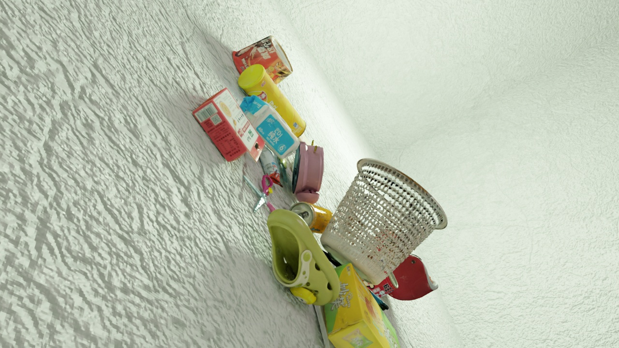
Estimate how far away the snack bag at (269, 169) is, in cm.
90.5
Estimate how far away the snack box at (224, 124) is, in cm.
77.6
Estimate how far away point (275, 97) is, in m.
1.062
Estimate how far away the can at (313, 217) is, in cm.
93.2
